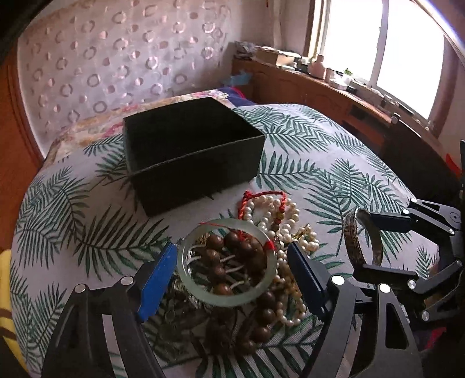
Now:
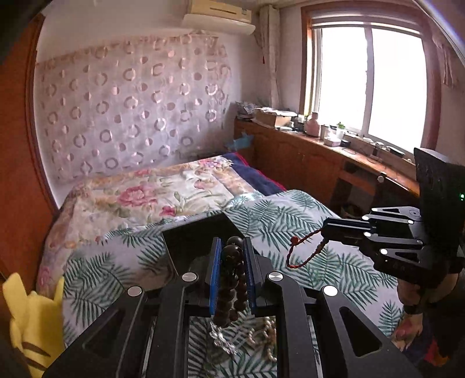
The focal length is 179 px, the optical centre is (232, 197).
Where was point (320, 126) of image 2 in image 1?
[326, 69]
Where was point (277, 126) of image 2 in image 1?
[278, 64]
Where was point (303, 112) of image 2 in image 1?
[307, 54]
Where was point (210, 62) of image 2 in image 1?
[208, 2]
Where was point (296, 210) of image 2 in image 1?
[304, 120]
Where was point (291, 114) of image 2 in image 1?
[295, 55]
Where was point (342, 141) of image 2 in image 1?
[348, 87]
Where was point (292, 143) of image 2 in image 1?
[294, 81]
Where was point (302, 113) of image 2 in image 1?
[306, 56]
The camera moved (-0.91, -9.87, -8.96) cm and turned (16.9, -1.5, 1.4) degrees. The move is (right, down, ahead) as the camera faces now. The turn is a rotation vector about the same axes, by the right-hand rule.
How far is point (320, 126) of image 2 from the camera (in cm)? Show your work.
Same point in image 1: (326, 69)
Lens distortion: too large to triangulate
Depth ≈ 144.0 cm
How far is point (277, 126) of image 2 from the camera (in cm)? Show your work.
Same point in image 1: (278, 64)
Lens distortion: too large to triangulate
Depth ≈ 168.3 cm
